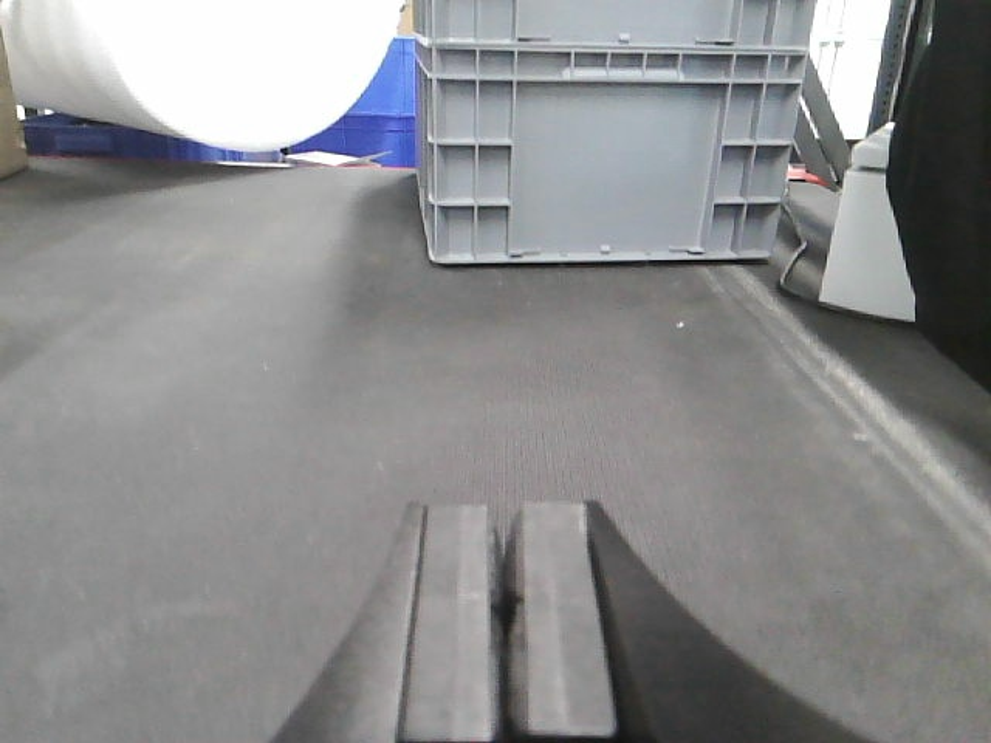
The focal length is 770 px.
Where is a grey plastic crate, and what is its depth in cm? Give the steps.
Location: (612, 130)
Edge pixels: (611, 51), (611, 260)
Size in pixels = 260 − 51 = 209 px
Actual size ≈ 22.3 cm
Depth = focal length × actual size / size in pixels = 770 × 22.3 / 209 = 82.2 cm
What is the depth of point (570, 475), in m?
0.479
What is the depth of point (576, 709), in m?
0.102
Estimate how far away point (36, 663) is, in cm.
33.1
